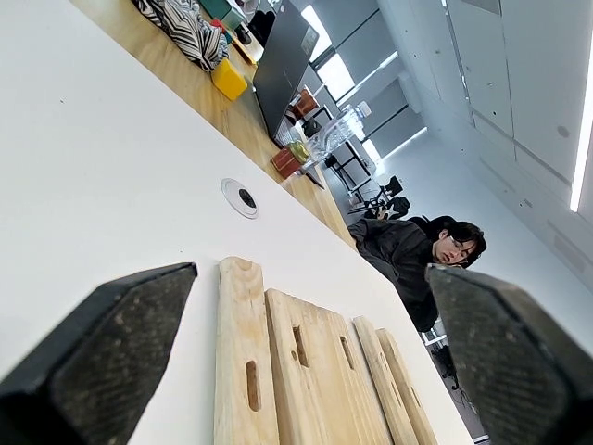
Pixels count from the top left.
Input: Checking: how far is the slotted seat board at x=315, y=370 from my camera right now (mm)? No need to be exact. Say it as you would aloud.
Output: Two hundred forty-one millimetres.
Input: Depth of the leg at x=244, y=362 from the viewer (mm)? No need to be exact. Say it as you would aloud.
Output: One hundred eighty-two millimetres.
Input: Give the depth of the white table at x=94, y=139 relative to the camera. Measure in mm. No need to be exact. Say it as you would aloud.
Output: Two hundred twelve millimetres.
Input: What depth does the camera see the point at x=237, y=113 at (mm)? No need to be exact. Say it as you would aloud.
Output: Five hundred sixty-four millimetres.
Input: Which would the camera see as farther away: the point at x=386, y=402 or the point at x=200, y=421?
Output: The point at x=386, y=402.
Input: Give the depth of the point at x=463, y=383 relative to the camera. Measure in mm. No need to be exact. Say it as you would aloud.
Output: Seventy-three millimetres.
